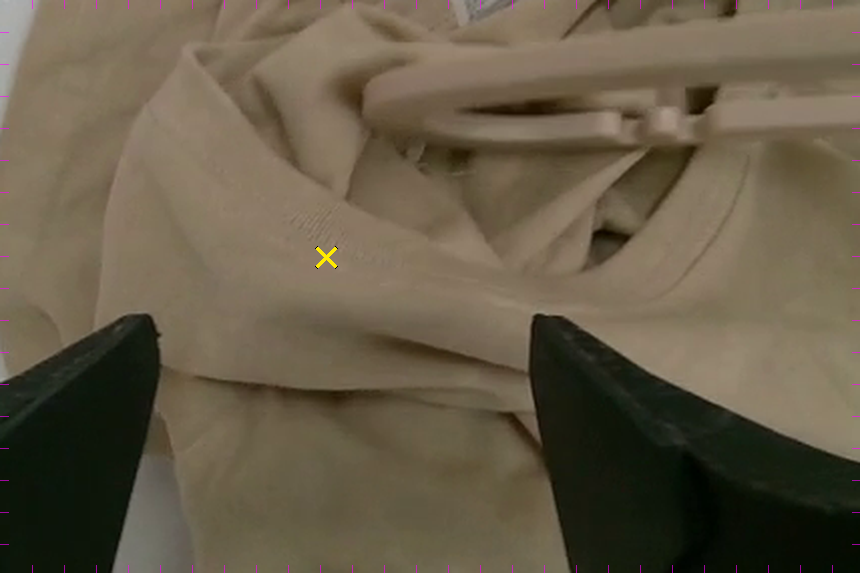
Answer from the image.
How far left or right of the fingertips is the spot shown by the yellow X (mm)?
left 4mm
